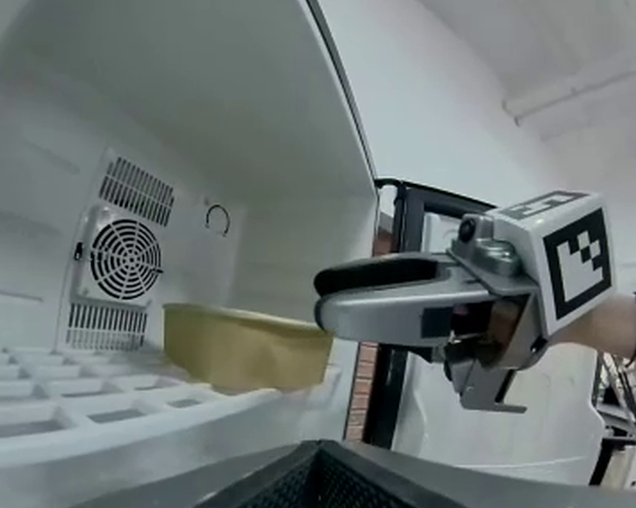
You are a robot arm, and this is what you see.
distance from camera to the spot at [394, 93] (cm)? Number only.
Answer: 103.5
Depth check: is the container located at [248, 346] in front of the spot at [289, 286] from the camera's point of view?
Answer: yes
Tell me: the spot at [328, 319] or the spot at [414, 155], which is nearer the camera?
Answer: spot at [328, 319]
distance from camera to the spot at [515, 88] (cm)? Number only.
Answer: 171.5
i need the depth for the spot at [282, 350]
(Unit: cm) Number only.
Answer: 16.3
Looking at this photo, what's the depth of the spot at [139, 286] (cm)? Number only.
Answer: 25.5
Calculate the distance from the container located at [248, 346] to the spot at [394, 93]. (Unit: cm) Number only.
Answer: 119.2
